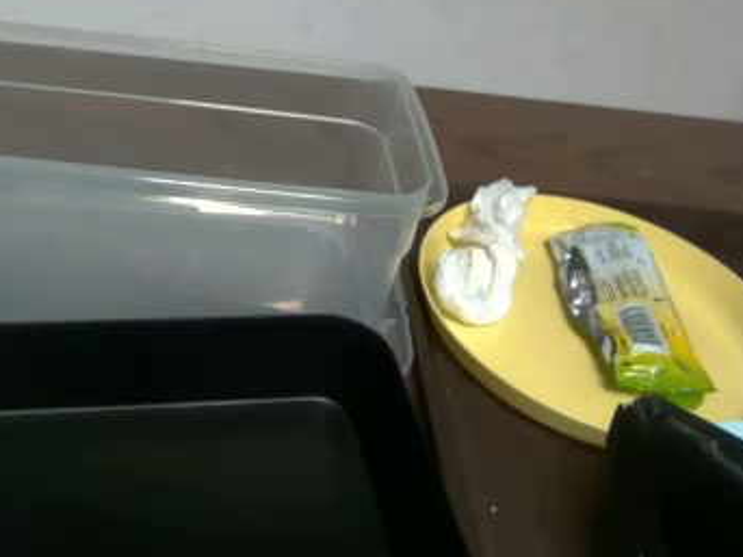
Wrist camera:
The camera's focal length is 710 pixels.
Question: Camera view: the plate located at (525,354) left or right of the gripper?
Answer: right

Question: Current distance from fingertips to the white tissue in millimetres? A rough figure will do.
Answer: 289

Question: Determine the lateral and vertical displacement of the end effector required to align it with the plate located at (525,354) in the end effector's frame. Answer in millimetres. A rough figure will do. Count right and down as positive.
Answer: (122, 152)

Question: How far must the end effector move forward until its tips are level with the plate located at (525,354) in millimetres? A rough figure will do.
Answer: 204

